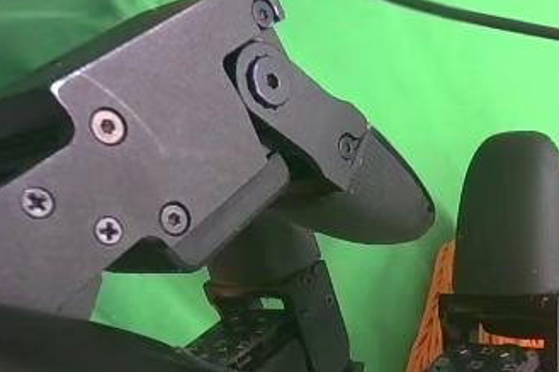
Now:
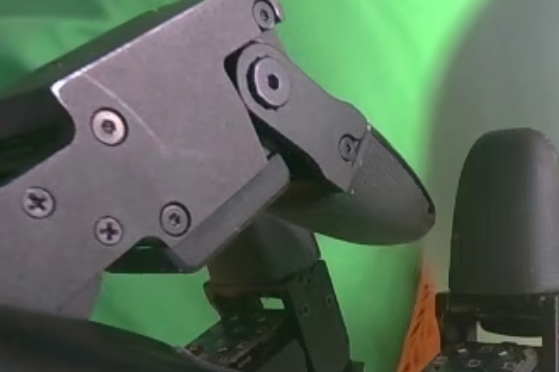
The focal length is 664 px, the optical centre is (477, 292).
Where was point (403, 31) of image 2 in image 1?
[424, 32]
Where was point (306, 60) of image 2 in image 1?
[322, 61]
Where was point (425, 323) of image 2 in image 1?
[432, 335]
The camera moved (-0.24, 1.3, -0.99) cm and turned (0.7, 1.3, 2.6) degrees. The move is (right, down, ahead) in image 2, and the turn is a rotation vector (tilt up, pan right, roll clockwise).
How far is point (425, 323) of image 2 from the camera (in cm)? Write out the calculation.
Match in image 1: (432, 335)
Lens distortion: small
Without the rotation = (432, 335) rotated by (-0.7, -1.3, -2.6) degrees = (419, 346)
Parallax in y = 346 − 323 = 23 px
Pixels from centre = 346 − 292 = 54 px
Depth = (focal length × move down − pixels from centre × move ahead) / parallax = (664 × 1.3 − 54 × (-0.99)) / 23 = (863.2 − (-53.46)) / 23 = 916.66 / 23 = 39.9 cm
